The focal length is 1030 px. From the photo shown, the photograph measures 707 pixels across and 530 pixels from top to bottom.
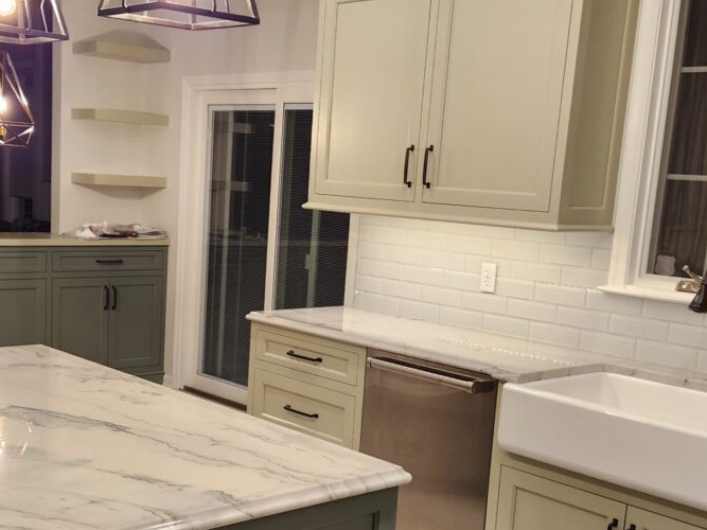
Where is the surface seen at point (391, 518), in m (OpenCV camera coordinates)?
(0.08, 0.53, 2.12)

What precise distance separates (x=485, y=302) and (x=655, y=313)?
2.36ft

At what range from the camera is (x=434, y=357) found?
352 cm

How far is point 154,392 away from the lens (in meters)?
2.70

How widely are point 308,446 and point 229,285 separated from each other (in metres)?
4.13

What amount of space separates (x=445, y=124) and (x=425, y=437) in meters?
1.13

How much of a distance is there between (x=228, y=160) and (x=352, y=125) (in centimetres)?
223

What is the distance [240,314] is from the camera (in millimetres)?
6247

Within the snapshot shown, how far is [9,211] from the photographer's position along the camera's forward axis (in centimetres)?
1158

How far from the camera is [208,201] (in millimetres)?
6420

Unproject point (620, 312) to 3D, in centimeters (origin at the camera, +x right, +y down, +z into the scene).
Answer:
(93, 17, 371)

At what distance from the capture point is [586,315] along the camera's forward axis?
12.5 ft

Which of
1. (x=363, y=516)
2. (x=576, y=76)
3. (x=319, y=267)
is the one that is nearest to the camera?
(x=363, y=516)

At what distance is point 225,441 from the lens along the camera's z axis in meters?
2.23

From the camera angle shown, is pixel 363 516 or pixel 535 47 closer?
pixel 363 516

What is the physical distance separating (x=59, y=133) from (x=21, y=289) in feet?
3.49

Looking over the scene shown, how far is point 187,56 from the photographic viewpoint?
6460 millimetres

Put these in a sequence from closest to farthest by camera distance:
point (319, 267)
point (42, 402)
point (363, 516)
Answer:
point (363, 516) < point (42, 402) < point (319, 267)

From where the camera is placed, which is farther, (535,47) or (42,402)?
(535,47)

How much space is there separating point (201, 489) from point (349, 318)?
2394 mm

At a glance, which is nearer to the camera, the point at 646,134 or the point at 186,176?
the point at 646,134

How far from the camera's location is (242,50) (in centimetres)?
602

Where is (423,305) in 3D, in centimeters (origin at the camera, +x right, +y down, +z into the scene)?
(29, 17, 435)
